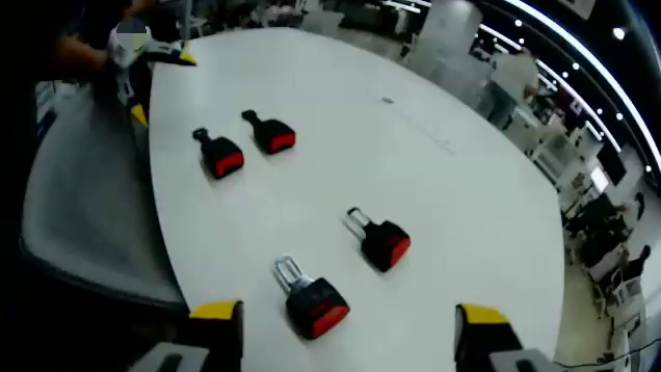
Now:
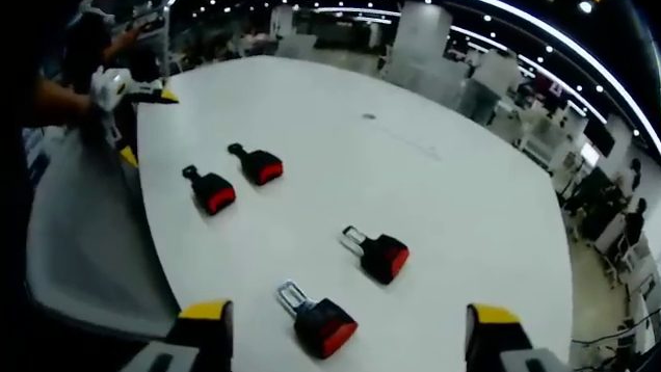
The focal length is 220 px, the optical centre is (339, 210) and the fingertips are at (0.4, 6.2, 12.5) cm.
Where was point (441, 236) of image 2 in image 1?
[443, 229]
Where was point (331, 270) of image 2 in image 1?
[331, 250]
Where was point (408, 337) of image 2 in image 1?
[401, 328]
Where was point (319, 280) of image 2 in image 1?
[318, 258]
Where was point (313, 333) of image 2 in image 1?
[304, 312]
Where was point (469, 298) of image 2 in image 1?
[460, 298]
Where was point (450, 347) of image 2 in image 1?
[440, 345]
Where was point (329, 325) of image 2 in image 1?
[322, 306]
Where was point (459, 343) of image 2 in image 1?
[449, 343]
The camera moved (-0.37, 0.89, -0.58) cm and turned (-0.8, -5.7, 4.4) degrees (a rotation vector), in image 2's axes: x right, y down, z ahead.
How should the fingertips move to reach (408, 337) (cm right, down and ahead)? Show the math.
In image 1: (401, 328)
Lens distortion: too large to triangulate
Estimated depth ≈ 20.4 cm
Right of the camera ≈ 7.6 cm
Down from the camera ≈ 14.0 cm
From the fingertips = (right, down, depth) - fingertips = (7.6, 14.0, 20.4) - (0.4, 6.2, 12.5) = (7.2, 7.8, 7.9) cm
If I closed now, would that point be between the fingertips? no
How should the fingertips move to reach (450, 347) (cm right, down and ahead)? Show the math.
In image 1: (440, 345)
Lens distortion: too large to triangulate
Estimated depth ≈ 19.5 cm
Right of the camera ≈ 12.9 cm
Down from the camera ≈ 16.0 cm
From the fingertips = (right, down, depth) - fingertips = (12.9, 16.0, 19.5) - (0.4, 6.2, 12.5) = (12.5, 9.8, 7.0) cm
If I closed now, would that point be between the fingertips? no
